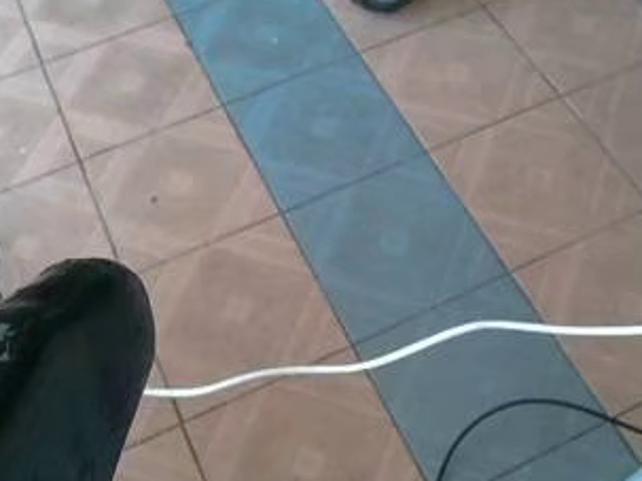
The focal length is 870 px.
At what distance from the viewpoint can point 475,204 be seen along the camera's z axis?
992 mm

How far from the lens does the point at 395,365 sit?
2.939 ft

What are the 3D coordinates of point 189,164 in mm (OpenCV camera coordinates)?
(-159, -93, 1064)

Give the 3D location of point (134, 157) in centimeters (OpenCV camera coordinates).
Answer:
(-22.9, -10.2, 107.8)

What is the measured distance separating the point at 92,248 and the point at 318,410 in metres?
0.337

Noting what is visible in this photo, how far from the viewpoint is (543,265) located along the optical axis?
942 millimetres

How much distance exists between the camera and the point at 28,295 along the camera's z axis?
3.26 inches

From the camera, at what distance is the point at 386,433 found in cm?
85.9

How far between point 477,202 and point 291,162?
231 mm

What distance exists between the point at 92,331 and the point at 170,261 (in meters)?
0.922

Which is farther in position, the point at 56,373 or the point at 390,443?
the point at 390,443

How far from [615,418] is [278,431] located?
0.338 m

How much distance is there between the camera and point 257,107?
1.103 meters

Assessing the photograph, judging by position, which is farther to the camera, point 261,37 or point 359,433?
point 261,37

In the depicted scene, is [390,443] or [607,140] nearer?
[390,443]

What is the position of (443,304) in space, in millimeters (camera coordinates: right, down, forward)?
(134, 69, 929)

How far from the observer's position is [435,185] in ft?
3.321

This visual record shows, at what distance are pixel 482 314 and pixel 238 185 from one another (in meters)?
0.332

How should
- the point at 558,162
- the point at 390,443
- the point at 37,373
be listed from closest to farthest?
the point at 37,373, the point at 390,443, the point at 558,162

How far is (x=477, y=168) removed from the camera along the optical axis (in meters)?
1.019

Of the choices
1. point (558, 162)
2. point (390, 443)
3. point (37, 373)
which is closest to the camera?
point (37, 373)

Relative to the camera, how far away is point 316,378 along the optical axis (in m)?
0.897

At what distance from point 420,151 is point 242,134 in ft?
0.732
